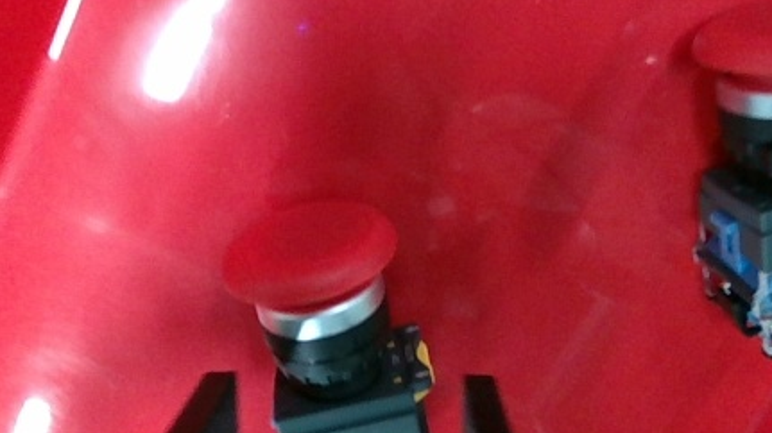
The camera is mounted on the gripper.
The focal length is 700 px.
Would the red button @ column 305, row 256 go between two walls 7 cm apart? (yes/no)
Yes
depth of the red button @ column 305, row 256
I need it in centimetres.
About 15.5 cm
